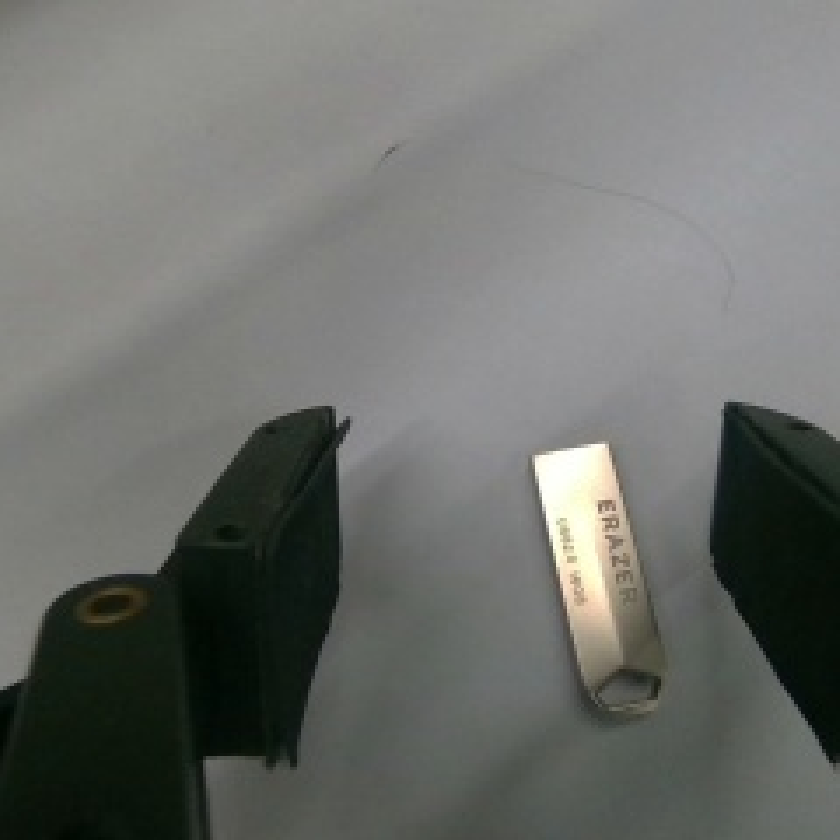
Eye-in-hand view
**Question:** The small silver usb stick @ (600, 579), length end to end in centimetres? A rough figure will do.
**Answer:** In real life, the small silver usb stick @ (600, 579) is about 4 cm long.

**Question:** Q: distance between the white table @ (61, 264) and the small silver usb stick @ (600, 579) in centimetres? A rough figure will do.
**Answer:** Measured point to point, the white table @ (61, 264) and the small silver usb stick @ (600, 579) are 10 cm apart.

